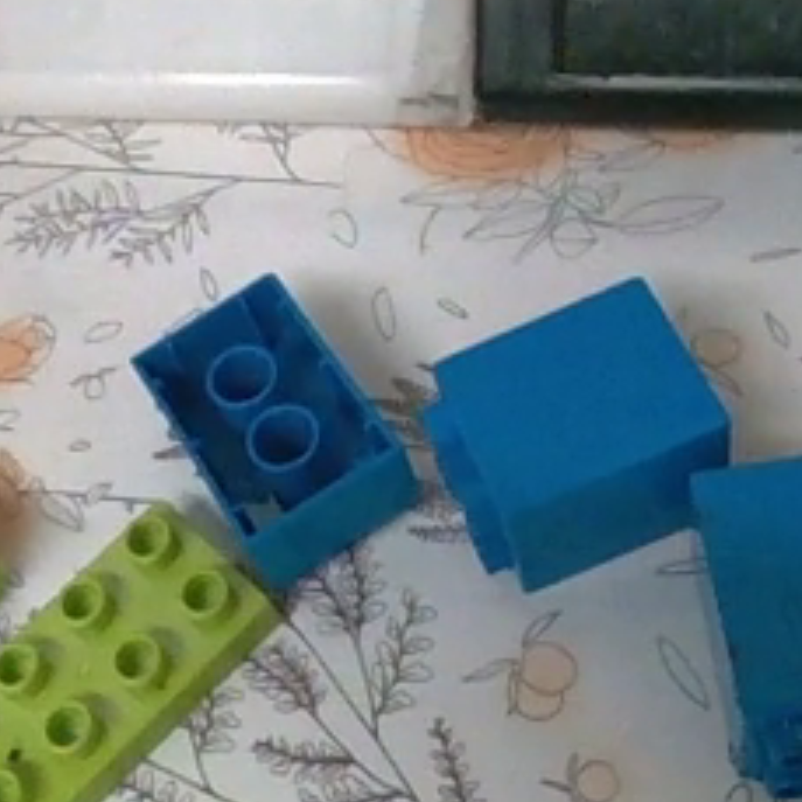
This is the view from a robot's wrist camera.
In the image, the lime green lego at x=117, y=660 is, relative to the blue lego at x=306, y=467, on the left.
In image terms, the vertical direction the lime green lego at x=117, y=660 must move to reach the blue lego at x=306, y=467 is up.
